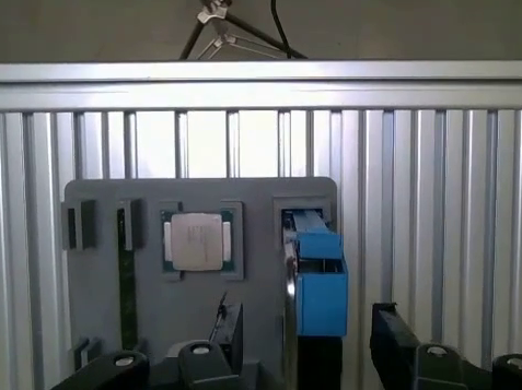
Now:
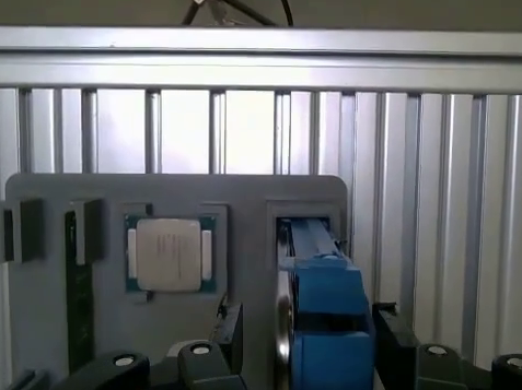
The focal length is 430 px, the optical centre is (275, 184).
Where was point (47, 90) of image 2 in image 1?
[96, 113]
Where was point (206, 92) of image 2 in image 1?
[223, 112]
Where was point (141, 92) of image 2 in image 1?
[171, 113]
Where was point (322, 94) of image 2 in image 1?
[315, 112]
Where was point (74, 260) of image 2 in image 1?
[124, 247]
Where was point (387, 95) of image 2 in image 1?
[368, 112]
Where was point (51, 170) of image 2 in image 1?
[100, 177]
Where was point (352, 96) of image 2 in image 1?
[340, 113]
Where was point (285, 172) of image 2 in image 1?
[287, 174]
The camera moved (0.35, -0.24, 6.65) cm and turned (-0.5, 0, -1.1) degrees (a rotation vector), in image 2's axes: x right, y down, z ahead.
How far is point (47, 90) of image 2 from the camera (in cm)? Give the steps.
Match in image 1: (96, 113)
Lens distortion: small
Without the rotation = (96, 113) rotated by (0.5, 0, 1.1) degrees = (97, 106)
Shift in x = 97 − 47 = 50 px
Pixels from centre = 97 − 275 = -178 px
Depth = (focal length × move right − pixels from centre × move ahead) ÷ shift = (430 × 0.35 − (-178) × 6.65) ÷ 50 = (150.5 − (-1183.7)) ÷ 50 = 1334.2 ÷ 50 = 26.7 cm
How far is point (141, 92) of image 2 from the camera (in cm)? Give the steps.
Match in image 1: (171, 113)
Lens distortion: small
Without the rotation = (171, 113) rotated by (0.5, 0, 1.1) degrees = (172, 107)
Shift in x = 172 − 141 = 31 px
Pixels from centre = 172 − 275 = -103 px
Depth = (focal length × move right − pixels from centre × move ahead) ÷ shift = (430 × 0.35 − (-103) × 6.65) ÷ 31 = (150.5 − (-684.95)) ÷ 31 = 835.45 ÷ 31 = 27.0 cm
